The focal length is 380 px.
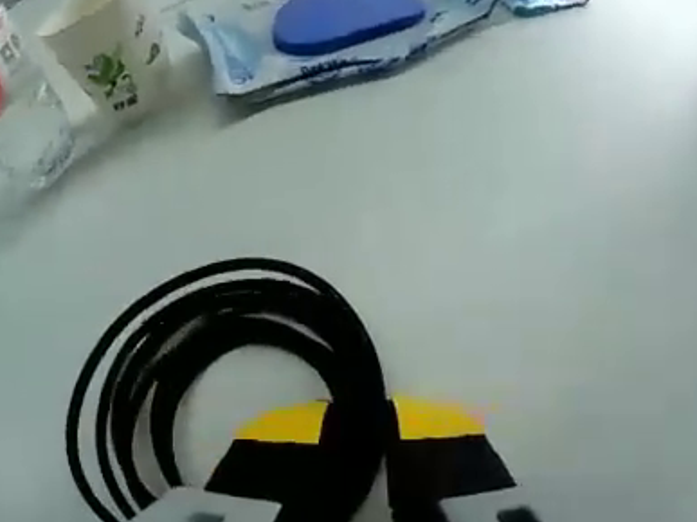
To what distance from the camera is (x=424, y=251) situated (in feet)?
0.50

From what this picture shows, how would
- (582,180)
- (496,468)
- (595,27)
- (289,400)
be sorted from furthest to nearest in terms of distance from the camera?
(595,27) → (582,180) → (289,400) → (496,468)

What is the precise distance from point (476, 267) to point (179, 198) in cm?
13.9

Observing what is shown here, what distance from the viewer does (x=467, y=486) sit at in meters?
0.07

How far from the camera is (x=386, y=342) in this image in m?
0.14

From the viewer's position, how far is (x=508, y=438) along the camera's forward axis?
11.8cm

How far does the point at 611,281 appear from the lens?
140mm

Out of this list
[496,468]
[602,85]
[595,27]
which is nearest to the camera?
[496,468]

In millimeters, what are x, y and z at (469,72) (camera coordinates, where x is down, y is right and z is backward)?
(-111, 72, -198)

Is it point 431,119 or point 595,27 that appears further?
point 595,27

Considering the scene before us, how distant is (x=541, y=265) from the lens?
0.15 m

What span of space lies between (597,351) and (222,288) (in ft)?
0.50

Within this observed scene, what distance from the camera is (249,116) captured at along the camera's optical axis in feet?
0.62

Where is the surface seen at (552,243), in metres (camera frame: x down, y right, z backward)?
(-0.006, 0.089, -0.149)

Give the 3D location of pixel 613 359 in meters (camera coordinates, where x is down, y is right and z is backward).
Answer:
(0.043, 0.109, -0.126)

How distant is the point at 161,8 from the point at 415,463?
0.39 metres

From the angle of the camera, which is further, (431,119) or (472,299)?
(431,119)

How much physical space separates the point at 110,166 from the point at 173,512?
0.19 m

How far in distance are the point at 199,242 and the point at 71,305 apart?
0.251 feet

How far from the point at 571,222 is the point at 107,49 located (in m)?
0.25

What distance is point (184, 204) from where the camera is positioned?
6.61 inches

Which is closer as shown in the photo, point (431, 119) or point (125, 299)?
point (125, 299)

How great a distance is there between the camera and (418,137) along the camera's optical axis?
6.96 inches
